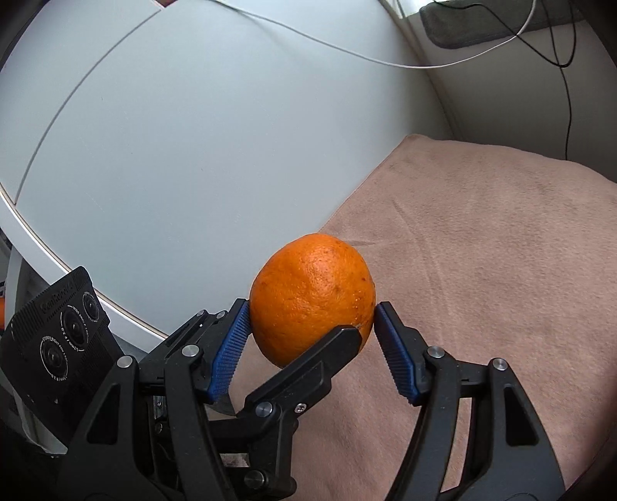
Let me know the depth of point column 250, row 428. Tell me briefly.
Depth: 2.4 inches.
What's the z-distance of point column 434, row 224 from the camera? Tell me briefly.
8.8 inches.
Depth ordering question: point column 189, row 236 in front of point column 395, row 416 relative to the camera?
no
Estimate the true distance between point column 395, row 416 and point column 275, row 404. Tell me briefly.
Somewhere around 4.9 inches.
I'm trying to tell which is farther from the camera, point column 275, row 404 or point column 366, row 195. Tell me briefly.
Point column 366, row 195 is the more distant one.
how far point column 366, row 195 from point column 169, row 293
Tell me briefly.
Roughly 11.6 inches.
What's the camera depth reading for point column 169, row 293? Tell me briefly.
Looks like 10.2 inches.
